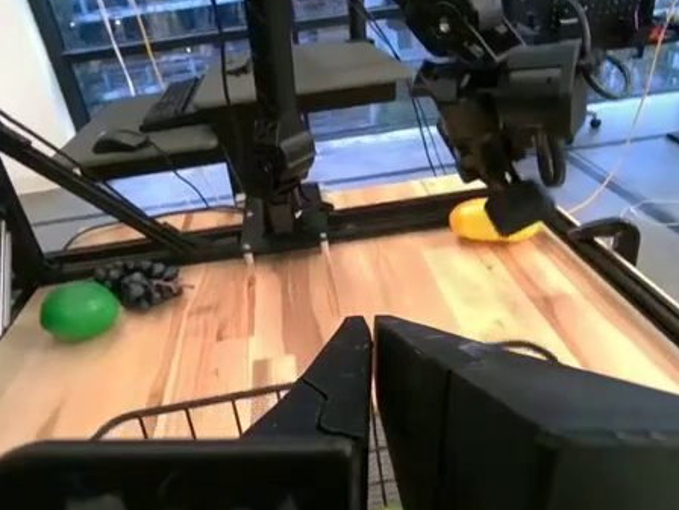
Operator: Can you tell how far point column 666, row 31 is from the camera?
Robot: ~217.6 cm
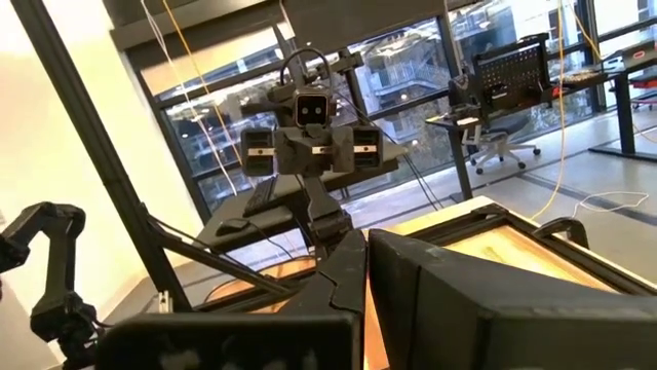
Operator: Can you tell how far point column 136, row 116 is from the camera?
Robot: ~327.4 cm
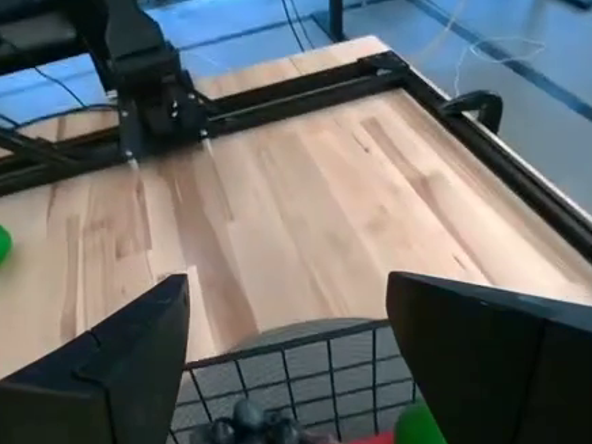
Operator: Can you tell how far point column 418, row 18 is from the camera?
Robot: ~279.3 cm
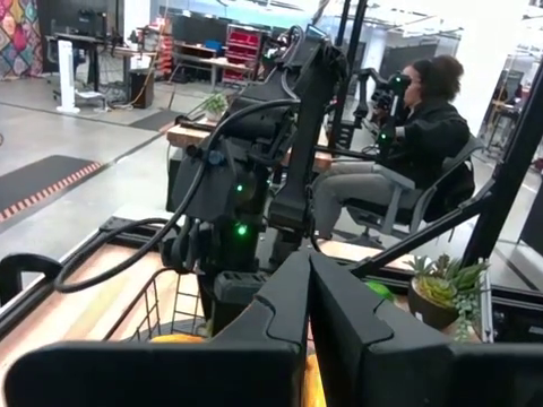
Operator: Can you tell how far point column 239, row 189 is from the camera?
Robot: ~38.0 cm
